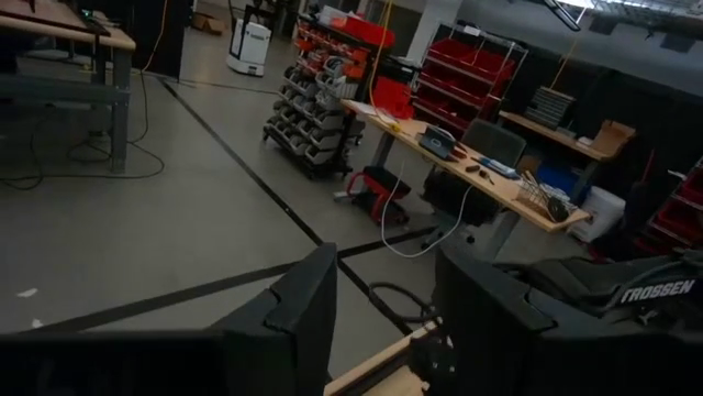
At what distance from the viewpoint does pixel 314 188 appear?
3.130m

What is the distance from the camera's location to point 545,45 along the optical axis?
184.02 inches

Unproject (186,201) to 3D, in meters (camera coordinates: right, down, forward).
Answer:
(-1.109, 0.004, 2.345)

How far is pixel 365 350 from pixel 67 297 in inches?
52.06

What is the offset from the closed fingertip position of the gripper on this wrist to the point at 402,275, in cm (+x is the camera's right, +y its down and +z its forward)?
(31.9, 48.2, 229.8)

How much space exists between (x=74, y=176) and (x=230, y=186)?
3.117ft

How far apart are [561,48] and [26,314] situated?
5622 millimetres

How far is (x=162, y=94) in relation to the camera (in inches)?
154.16

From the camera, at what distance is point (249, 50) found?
536.5cm

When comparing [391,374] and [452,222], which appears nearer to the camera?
[391,374]

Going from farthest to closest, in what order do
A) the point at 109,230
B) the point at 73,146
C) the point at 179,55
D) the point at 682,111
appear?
the point at 179,55, the point at 682,111, the point at 73,146, the point at 109,230

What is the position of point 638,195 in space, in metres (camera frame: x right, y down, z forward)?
(2.678, -0.056, 3.309)

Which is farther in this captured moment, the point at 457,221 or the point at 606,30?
the point at 606,30

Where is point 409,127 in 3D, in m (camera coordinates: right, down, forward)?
(0.422, -0.565, 2.714)

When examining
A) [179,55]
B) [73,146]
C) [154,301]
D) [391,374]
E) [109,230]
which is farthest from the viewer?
[179,55]

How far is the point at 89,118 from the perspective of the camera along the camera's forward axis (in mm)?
2588

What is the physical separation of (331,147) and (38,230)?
7.166 ft

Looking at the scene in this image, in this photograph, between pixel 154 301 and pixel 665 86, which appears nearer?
pixel 154 301

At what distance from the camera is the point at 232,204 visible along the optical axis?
8.194 feet

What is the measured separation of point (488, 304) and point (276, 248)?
2.238 meters

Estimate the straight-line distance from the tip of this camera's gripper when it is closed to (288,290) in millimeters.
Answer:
43

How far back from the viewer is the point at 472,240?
312.3 centimetres

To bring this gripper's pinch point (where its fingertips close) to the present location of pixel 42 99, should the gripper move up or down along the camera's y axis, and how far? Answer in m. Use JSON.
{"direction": "up", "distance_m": 0.615}

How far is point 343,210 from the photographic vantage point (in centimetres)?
295.2

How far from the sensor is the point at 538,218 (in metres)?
1.881

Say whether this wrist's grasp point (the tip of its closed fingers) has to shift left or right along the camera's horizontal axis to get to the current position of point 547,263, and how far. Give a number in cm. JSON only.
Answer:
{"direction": "right", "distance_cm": 21.6}

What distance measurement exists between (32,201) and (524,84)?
5.113 meters
